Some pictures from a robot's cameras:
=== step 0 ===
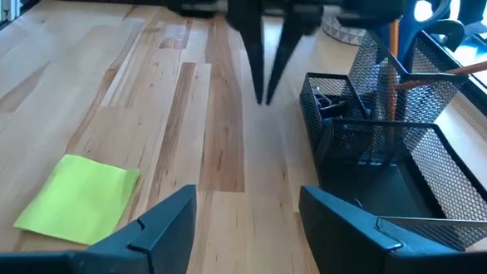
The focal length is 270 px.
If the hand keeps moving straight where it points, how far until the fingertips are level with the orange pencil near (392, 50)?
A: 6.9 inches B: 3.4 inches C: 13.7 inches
A
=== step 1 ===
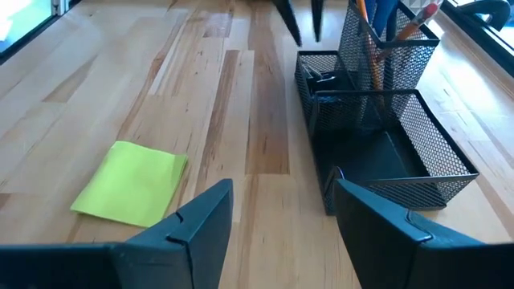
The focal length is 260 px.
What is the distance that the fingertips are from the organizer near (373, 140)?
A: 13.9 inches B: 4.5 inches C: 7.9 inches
C
